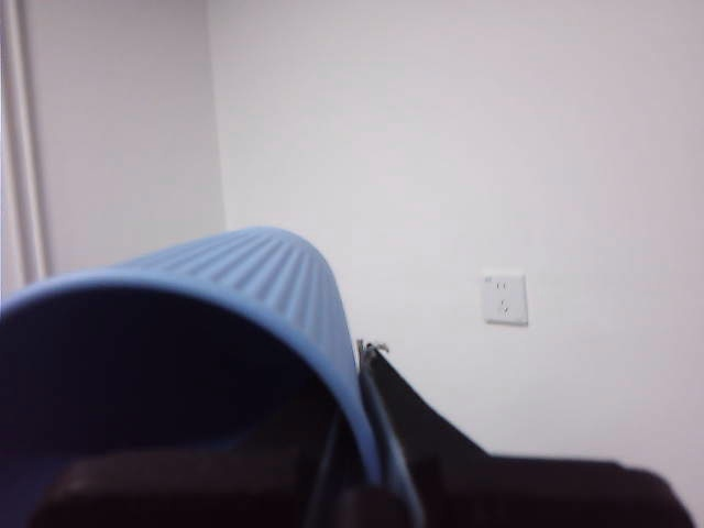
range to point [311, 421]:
89 mm
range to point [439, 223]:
957 mm
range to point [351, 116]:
1047 mm
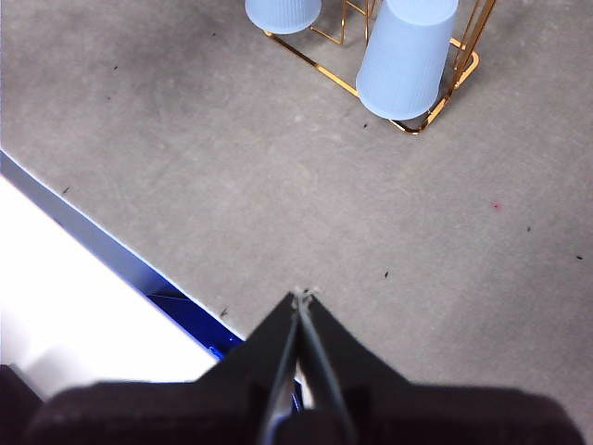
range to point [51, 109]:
476 mm
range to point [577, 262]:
404 mm
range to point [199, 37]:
501 mm
